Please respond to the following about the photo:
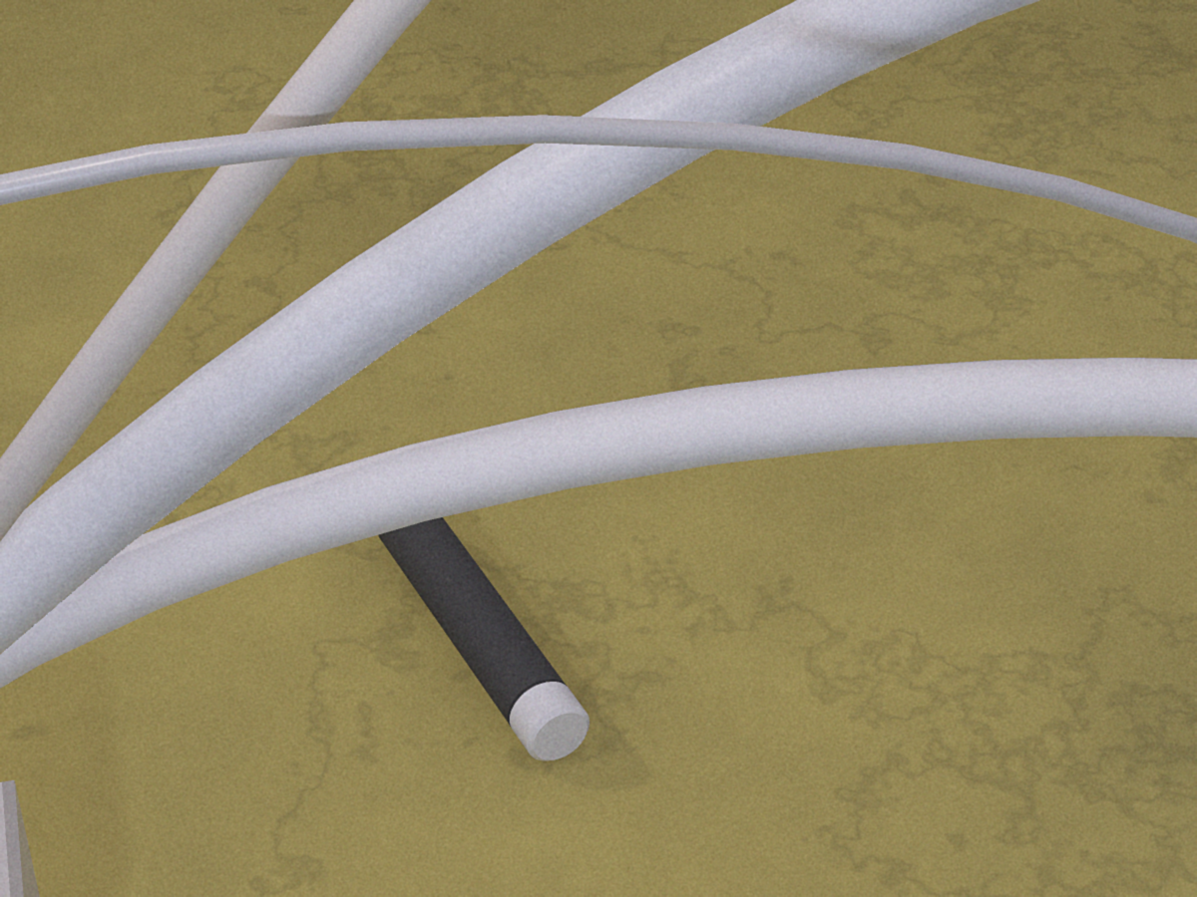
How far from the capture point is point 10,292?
2.063 ft

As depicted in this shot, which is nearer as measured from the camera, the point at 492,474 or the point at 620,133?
the point at 620,133

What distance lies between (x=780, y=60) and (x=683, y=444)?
5.7 centimetres

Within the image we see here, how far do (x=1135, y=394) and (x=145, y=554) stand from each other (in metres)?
0.148

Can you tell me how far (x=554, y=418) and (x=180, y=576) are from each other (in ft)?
0.201

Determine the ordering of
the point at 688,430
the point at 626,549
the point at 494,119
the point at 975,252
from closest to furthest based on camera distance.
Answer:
the point at 494,119 → the point at 688,430 → the point at 626,549 → the point at 975,252

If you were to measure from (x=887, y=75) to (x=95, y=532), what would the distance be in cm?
40.9

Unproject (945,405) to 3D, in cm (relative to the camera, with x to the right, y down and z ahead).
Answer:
(5.0, -0.6, 35.6)

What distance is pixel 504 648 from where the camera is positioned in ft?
1.648

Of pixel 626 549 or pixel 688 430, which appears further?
pixel 626 549

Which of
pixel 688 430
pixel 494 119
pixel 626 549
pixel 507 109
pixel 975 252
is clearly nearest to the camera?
pixel 494 119

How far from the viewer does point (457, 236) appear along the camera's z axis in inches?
13.68

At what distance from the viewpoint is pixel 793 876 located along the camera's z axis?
472 millimetres

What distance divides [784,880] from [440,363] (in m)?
0.184

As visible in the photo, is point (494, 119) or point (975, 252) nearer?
point (494, 119)

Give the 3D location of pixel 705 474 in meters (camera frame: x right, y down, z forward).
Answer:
(0.025, 0.006, 0.569)

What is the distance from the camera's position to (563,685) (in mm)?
496

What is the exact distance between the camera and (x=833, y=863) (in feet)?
1.556

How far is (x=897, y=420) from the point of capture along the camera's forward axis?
0.356 meters

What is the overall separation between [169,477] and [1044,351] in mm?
307

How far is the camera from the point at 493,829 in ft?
1.580

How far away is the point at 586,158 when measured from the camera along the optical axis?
34.7 centimetres

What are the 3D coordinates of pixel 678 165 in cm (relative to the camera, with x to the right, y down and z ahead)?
(1.2, -4.1, 35.2)
